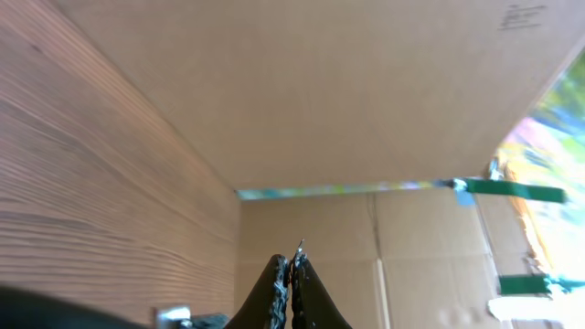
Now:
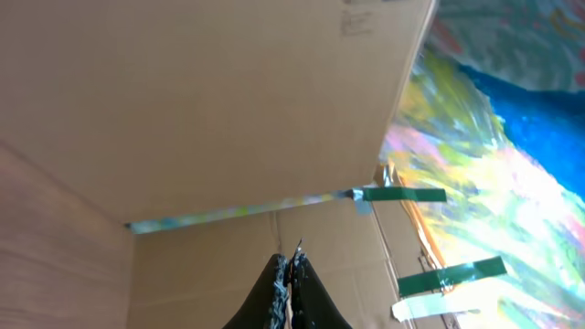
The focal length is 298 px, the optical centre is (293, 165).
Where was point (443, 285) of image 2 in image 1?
[550, 291]
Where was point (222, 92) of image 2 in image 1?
[358, 84]
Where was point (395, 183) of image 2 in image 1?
[505, 177]
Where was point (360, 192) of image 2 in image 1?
[462, 183]
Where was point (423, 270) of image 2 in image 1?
[528, 272]
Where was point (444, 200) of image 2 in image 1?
[562, 201]
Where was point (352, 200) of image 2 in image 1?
[452, 190]
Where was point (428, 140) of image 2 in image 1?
[549, 132]
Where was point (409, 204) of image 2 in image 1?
[519, 201]
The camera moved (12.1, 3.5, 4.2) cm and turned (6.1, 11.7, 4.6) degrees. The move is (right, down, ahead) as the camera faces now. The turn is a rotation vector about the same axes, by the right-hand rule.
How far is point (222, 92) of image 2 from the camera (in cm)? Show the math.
Match in image 1: (358, 84)
Lens distortion: small
With the camera's turn undone = (358, 84) rotated by (-6.1, -11.7, -4.6) degrees = (290, 116)
Shift in x = 290 - 222 = 68 px
Pixels from centre = 290 - 293 = -3 px
Depth = (focal length * move right - pixels from centre * move ahead) / shift = (298 * 12.1 - (-3) * 4.2) / 68 = (3605.8 - (-12.6)) / 68 = 3618.4 / 68 = 53.2 cm
